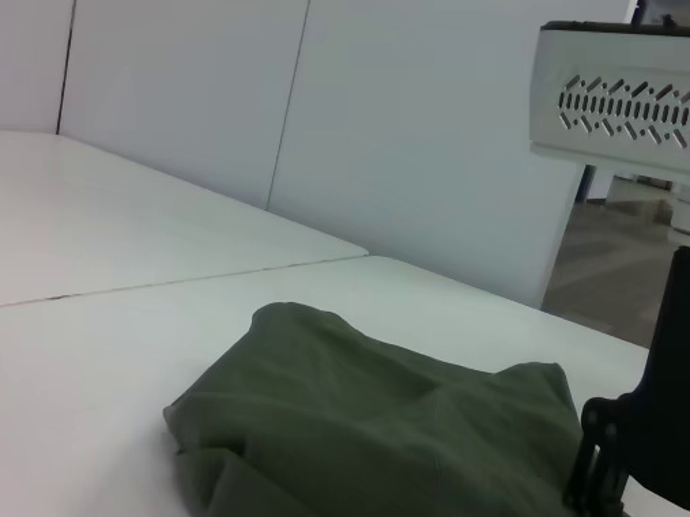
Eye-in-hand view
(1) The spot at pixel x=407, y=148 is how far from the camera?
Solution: Roughly 1013 millimeters.
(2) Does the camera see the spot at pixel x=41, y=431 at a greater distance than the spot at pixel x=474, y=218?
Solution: No.
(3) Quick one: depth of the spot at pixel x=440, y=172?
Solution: Roughly 996 millimeters.
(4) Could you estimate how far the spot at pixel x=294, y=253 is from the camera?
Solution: Roughly 904 millimeters.
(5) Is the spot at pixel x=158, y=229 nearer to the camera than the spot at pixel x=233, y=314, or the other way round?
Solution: The spot at pixel x=233, y=314.
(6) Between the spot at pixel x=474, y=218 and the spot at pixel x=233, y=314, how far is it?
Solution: Roughly 413 millimeters.
